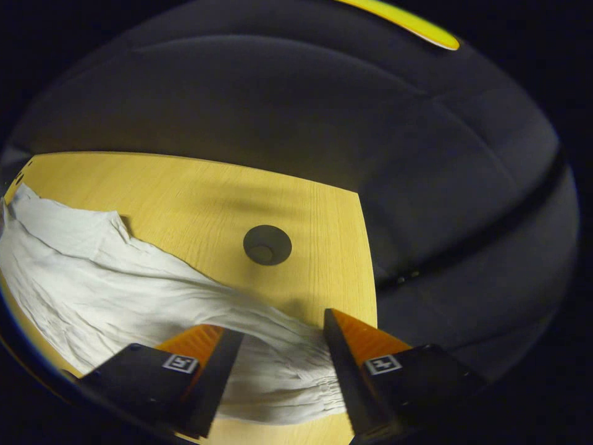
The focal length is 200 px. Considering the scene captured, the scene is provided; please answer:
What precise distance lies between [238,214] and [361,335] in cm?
20.4

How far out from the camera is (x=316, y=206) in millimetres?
294

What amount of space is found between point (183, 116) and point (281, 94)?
5.11 inches

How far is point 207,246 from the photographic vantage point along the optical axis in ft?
0.648

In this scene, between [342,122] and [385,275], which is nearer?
[342,122]

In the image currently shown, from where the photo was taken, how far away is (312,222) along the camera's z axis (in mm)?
270

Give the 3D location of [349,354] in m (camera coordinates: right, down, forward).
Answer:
(0.028, 0.074, 0.076)

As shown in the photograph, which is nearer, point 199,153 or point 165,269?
point 165,269

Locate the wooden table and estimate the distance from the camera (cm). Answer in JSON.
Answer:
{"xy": [193, 192], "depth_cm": 24.3}

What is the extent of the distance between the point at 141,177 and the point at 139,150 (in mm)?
80

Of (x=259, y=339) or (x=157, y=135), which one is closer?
(x=259, y=339)

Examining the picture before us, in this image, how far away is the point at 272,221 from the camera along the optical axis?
0.251 metres

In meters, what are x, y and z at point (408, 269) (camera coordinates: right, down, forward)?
(0.234, 0.106, 0.352)

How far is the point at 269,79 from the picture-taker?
0.149 meters

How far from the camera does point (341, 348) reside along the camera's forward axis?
86mm

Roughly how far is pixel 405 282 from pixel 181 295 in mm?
386

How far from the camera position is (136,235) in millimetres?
173

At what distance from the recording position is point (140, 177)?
0.228 meters
